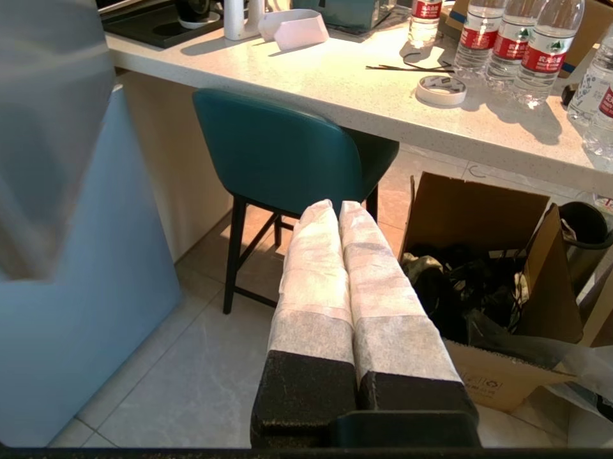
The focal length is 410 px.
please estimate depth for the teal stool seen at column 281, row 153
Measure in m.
0.796 metres.
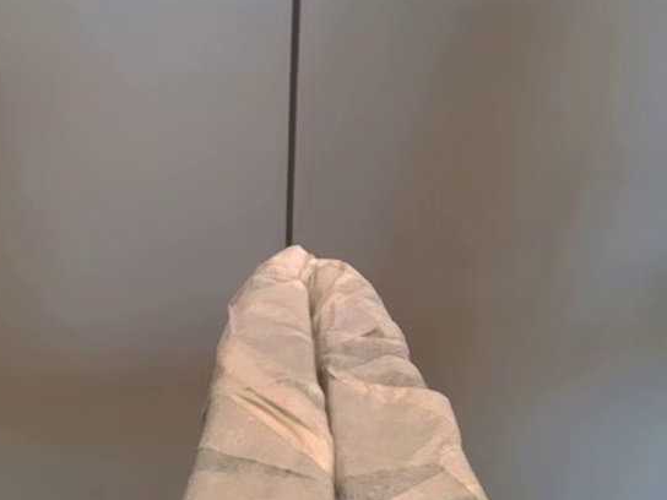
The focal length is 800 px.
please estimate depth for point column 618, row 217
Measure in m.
0.587 metres.
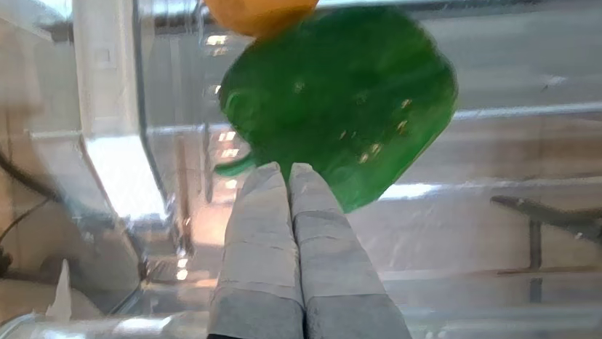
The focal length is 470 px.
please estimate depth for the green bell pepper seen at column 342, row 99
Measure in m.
0.189 metres.
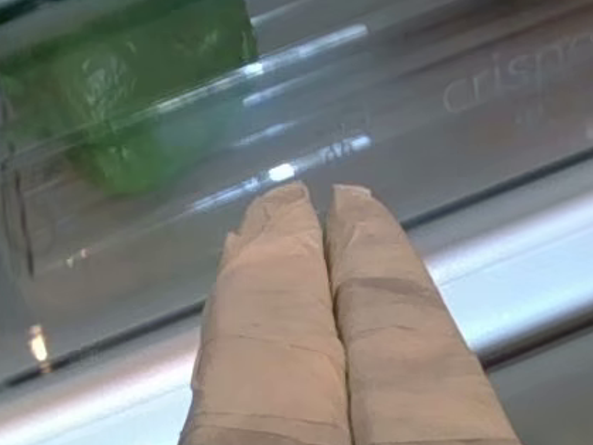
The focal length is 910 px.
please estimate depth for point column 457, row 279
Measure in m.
0.300 metres.
